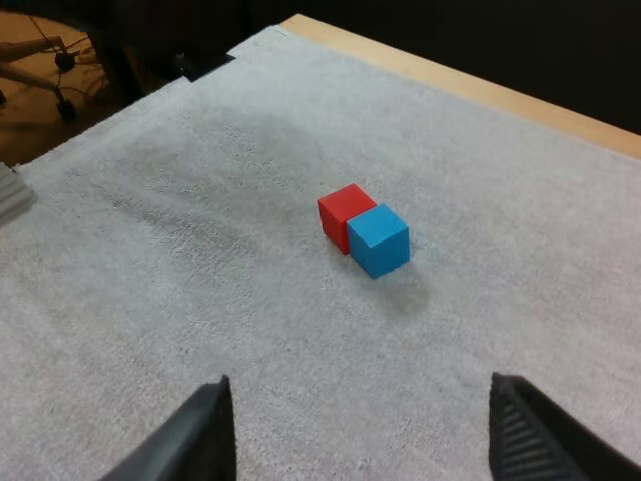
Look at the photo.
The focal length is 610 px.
**Question:** Need depth of pixel 25,235 from the camera.
A) 0.293 m
B) 0.620 m
**Answer:** B

**Question:** Has the red cube seen at 343,215 got more than 0.8 m of space between it and the camera?
A) Yes
B) No
**Answer:** B

**Question:** Compute the depth of pixel 2,84 in camera coordinates.
A) 6.303 m
B) 3.815 m
C) 2.309 m
**Answer:** C

**Question:** Depth to pixel 497,328, please.
A) 0.255 m
B) 0.885 m
C) 1.648 m
D) 0.475 m
**Answer:** D

**Question:** How far into the scene is pixel 477,119, counting from the camera?
A) 1.140 m
B) 0.663 m
**Answer:** B

**Question:** For this image, determine the depth of pixel 412,245.
A) 0.169 m
B) 0.370 m
C) 0.250 m
D) 0.547 m
**Answer:** D

**Question:** How far back from the lens is pixel 579,407?
A) 0.423 m
B) 1.926 m
C) 0.198 m
D) 0.903 m
**Answer:** A

